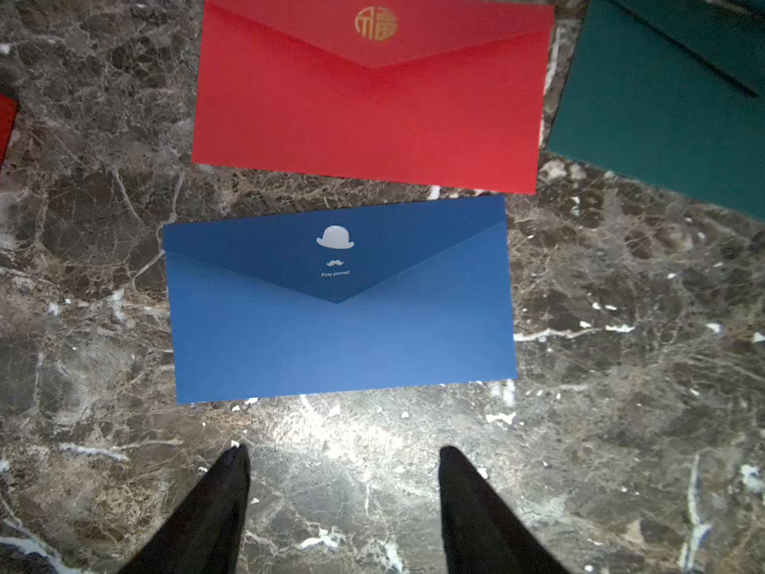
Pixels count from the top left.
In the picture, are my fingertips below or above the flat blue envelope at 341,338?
Below.
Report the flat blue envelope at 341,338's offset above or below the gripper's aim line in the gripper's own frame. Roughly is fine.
Down: 4 centimeters.
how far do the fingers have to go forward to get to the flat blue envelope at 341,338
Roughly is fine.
11 centimeters.
